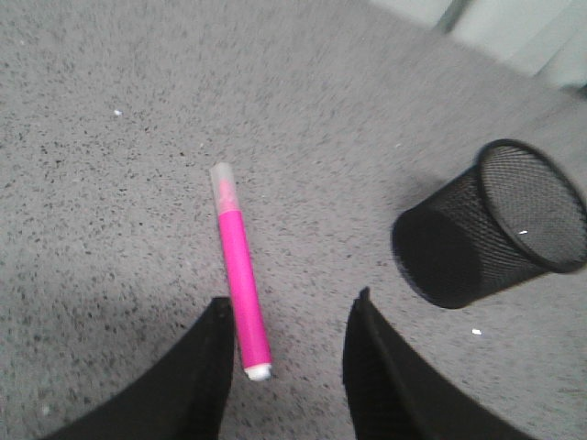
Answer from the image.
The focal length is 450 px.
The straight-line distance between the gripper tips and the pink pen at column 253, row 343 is 5.6 inches.
